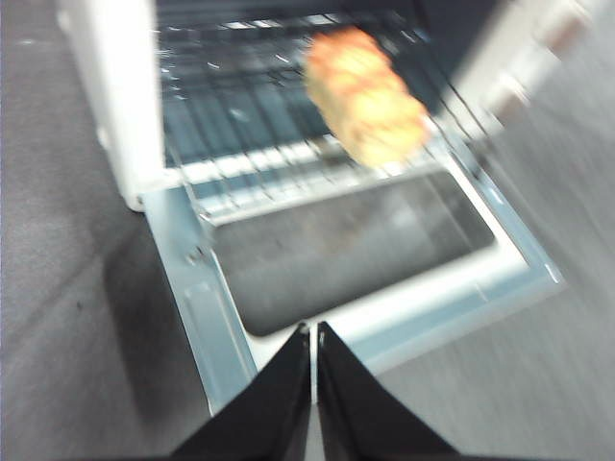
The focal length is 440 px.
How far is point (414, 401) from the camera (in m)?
0.31
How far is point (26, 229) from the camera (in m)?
0.30
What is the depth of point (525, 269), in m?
0.39
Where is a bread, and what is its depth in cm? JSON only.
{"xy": [363, 101], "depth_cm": 28.8}
